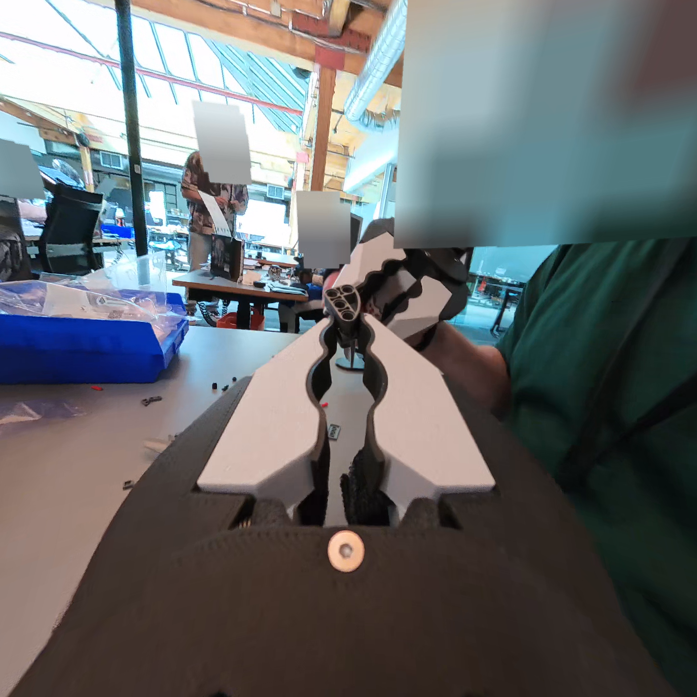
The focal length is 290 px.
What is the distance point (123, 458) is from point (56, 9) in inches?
259.01

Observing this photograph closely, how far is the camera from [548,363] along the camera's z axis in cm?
29.9

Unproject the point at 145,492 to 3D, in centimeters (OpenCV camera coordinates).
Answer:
(-4.3, 3.0, 6.2)

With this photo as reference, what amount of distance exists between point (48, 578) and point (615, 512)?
0.398 metres

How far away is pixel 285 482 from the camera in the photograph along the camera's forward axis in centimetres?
6.6

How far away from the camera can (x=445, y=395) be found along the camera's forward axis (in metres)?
0.087

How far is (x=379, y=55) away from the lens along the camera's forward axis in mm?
2681

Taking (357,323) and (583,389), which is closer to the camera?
(357,323)

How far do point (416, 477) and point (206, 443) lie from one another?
0.167 feet

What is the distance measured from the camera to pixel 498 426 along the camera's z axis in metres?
0.077

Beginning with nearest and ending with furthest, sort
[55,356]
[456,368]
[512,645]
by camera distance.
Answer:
1. [512,645]
2. [456,368]
3. [55,356]

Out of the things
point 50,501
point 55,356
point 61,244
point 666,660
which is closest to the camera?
point 666,660

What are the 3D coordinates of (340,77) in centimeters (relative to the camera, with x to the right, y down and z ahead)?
(-10.3, -340.7, 368.2)

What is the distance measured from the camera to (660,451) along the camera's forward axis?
0.194 metres

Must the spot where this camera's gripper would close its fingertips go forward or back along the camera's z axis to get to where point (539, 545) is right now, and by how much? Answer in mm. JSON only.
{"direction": "back", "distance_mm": 98}

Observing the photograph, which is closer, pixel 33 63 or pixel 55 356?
pixel 55 356

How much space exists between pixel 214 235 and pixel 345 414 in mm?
1901

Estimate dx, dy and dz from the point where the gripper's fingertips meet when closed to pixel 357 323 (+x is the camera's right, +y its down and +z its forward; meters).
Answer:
(0.004, 0.004, -0.018)

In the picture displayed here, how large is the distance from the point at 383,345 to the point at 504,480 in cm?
5.8

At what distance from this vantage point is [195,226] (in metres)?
2.782

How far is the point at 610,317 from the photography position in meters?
0.251

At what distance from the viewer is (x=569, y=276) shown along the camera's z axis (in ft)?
0.994

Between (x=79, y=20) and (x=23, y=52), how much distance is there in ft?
3.694

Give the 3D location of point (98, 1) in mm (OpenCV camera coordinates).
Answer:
(-2521, -3494, 2949)

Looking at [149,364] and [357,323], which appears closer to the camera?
[357,323]

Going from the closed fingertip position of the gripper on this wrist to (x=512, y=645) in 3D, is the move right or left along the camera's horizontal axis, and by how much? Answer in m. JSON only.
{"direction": "right", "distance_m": 0.022}

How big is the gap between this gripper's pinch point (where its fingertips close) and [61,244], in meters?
2.597
